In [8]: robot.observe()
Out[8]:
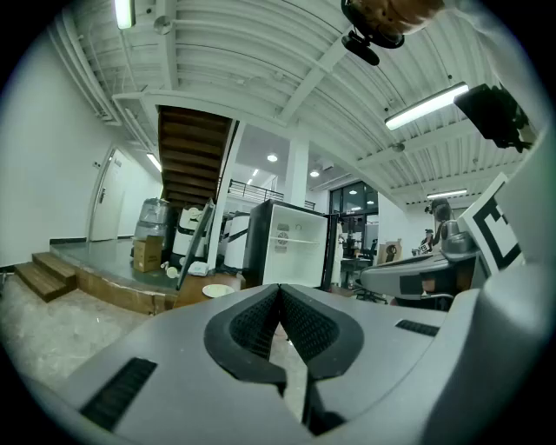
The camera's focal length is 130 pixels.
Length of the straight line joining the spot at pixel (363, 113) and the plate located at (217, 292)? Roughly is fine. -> I'd say 12 feet.
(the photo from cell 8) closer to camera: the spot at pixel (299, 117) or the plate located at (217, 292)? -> That would be the plate located at (217, 292).
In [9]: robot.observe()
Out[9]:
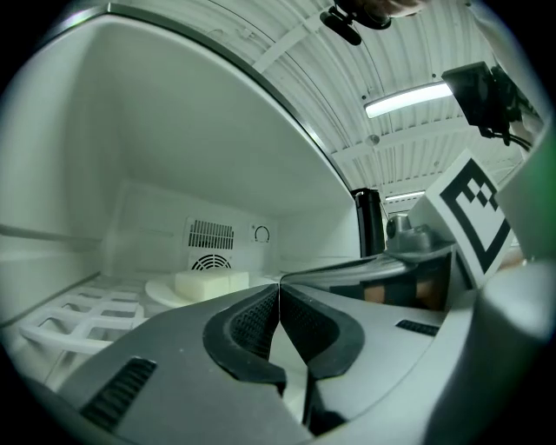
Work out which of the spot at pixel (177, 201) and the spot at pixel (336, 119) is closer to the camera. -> It's the spot at pixel (177, 201).
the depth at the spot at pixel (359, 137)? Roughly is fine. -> It's roughly 8 feet from the lens.
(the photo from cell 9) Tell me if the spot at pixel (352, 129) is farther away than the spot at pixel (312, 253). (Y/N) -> Y
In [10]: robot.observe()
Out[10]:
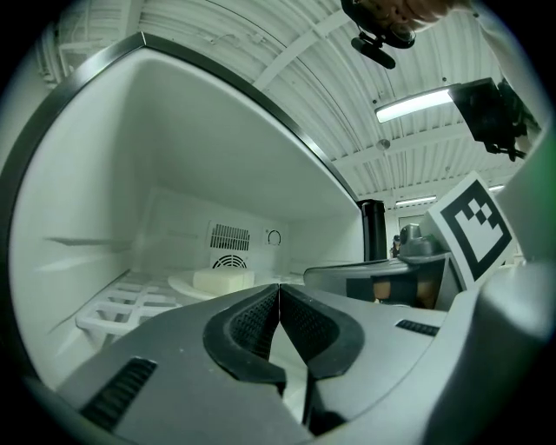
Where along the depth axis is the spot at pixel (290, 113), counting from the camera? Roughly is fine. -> Around 7 feet.
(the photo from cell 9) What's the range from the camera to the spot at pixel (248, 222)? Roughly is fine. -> Approximately 1 foot.
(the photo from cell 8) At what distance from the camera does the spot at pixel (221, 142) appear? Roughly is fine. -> Roughly 9 feet.
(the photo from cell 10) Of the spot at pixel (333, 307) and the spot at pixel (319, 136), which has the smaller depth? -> That would be the spot at pixel (333, 307).
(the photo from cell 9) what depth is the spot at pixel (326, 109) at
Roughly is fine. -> Around 6 feet.
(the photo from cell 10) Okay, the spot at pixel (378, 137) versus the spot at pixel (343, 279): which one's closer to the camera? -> It's the spot at pixel (343, 279).
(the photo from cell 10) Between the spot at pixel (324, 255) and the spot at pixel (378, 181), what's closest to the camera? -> That would be the spot at pixel (324, 255).
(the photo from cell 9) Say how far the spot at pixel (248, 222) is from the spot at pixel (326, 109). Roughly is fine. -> Close to 9 feet.
